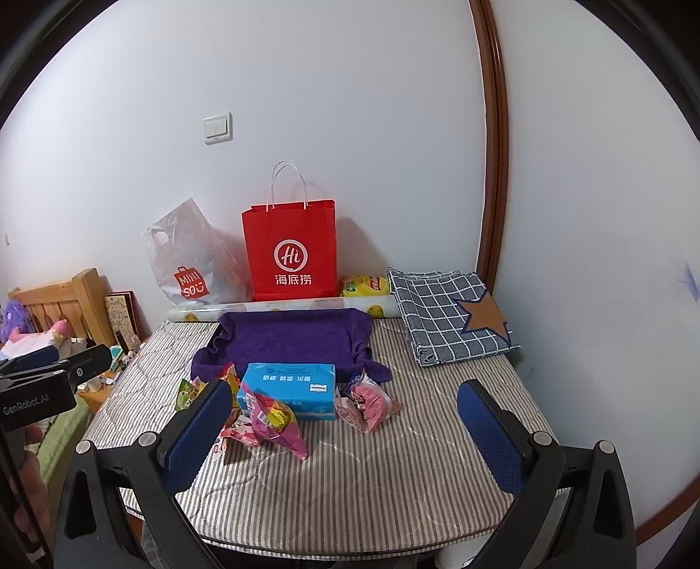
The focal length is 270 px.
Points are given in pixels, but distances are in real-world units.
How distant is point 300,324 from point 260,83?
2.248 feet

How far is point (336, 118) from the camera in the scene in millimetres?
601

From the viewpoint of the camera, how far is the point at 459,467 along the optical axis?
1.051ft

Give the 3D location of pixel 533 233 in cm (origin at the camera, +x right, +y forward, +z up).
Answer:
(47.9, 54.9, 18.2)

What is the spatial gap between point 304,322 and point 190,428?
580mm

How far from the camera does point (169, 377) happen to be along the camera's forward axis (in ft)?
1.57

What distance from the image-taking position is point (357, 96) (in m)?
0.57

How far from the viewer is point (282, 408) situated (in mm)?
348

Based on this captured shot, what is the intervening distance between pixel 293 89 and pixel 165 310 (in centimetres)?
86.7

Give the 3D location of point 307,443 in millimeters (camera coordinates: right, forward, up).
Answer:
(-59, 372, -214)

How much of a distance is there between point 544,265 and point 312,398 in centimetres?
59.3

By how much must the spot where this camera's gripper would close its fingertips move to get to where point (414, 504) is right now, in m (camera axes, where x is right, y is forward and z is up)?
(0.091, 0.148, -0.231)

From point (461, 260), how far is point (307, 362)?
58.3cm

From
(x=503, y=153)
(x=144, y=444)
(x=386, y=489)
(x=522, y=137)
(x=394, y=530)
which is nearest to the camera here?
(x=144, y=444)

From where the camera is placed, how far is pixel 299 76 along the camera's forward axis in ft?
1.75

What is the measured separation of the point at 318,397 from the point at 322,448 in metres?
0.08

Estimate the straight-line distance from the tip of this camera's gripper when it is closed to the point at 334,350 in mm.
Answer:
445

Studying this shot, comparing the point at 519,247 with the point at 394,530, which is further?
the point at 519,247

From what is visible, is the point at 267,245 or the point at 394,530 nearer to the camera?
the point at 394,530

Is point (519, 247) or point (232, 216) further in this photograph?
point (232, 216)

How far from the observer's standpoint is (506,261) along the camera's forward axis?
0.69m

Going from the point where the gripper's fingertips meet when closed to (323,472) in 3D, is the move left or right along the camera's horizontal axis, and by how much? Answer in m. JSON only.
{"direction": "left", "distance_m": 0.032}

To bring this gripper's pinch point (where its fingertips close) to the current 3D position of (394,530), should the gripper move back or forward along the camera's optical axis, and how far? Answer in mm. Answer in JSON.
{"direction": "forward", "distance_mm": 117}

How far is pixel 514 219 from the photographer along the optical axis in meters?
0.62

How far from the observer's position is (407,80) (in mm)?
543

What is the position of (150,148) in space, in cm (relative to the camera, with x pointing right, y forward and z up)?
(-62.4, 57.8, 49.9)

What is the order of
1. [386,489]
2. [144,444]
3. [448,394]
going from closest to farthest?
1. [144,444]
2. [386,489]
3. [448,394]
